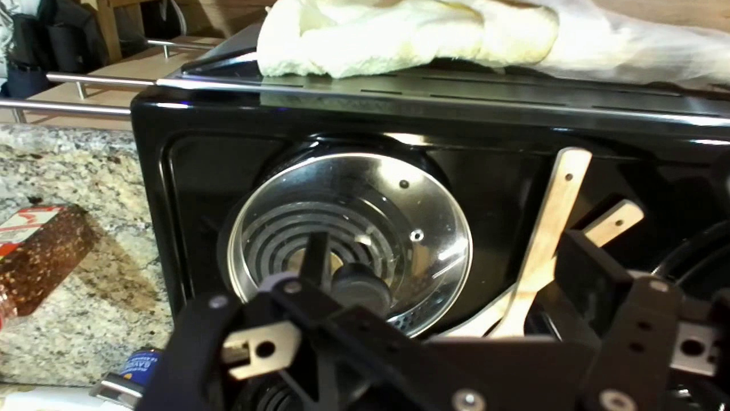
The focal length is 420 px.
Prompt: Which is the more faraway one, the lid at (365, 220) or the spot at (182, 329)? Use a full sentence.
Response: Measured from the camera, the farther of the lid at (365, 220) and the spot at (182, 329) is the lid at (365, 220).

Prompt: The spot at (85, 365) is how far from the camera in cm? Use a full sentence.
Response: The depth of the spot at (85, 365) is 53.9 centimetres.

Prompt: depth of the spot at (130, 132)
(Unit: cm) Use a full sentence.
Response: Measured from the camera, the spot at (130, 132) is 40.1 centimetres away.

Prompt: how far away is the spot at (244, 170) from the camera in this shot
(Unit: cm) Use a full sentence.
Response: The spot at (244, 170) lies at roughly 34.8 centimetres from the camera.

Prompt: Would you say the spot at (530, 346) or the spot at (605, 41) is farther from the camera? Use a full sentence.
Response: In this photo, of the spot at (530, 346) and the spot at (605, 41), the more distant one is the spot at (605, 41).

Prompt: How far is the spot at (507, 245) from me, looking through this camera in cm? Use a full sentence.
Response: Looking through the camera, the spot at (507, 245) is about 39.7 centimetres away.

